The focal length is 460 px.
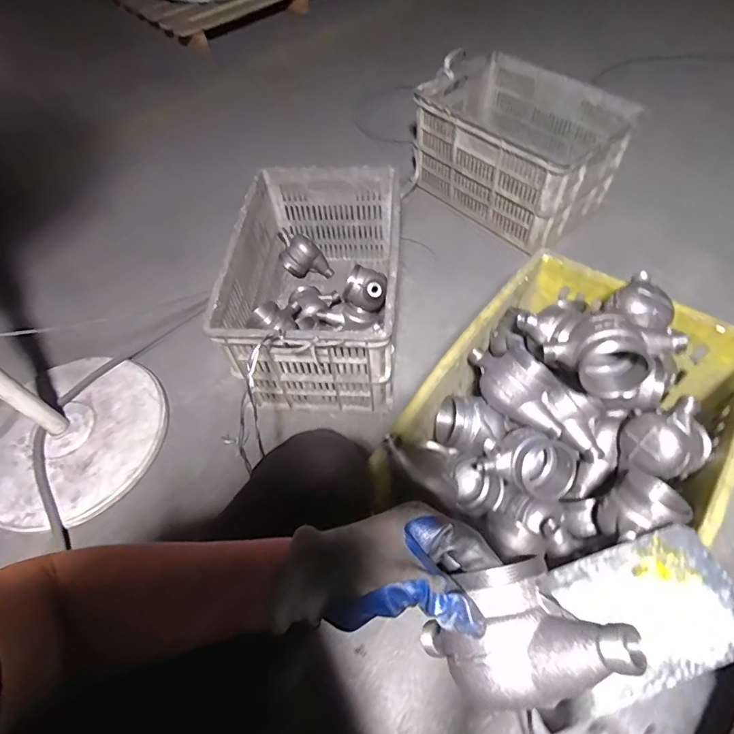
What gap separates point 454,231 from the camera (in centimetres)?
129.2

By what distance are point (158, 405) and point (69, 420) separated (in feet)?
0.546

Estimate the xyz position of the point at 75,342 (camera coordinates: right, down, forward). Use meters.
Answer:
(-0.697, -0.058, 1.106)

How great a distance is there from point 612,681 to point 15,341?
1.217m

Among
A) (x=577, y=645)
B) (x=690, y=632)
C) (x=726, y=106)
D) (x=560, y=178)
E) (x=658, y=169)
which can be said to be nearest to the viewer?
(x=577, y=645)

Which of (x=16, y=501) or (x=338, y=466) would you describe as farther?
(x=16, y=501)

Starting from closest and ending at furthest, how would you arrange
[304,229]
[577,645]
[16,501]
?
[577,645], [16,501], [304,229]

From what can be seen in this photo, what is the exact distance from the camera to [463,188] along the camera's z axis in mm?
1233

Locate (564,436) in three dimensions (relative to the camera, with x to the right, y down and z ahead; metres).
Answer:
(0.273, 0.096, 0.639)

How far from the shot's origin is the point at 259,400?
956 millimetres

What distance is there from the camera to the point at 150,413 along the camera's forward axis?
3.159 feet

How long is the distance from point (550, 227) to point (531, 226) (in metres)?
0.048

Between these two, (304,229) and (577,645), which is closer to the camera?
(577,645)

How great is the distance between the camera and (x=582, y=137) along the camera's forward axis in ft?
3.913

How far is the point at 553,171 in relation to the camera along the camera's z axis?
993mm

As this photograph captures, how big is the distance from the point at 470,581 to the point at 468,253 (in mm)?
1083

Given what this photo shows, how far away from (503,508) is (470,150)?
2.908 ft

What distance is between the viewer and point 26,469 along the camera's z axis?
35.02 inches

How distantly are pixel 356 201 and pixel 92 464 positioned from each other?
2.560 feet

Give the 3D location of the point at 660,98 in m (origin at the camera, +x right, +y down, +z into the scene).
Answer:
(0.984, -0.900, 1.547)

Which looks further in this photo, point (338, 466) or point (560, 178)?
point (560, 178)

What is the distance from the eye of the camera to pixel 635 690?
0.428m

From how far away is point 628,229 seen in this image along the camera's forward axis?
1186mm
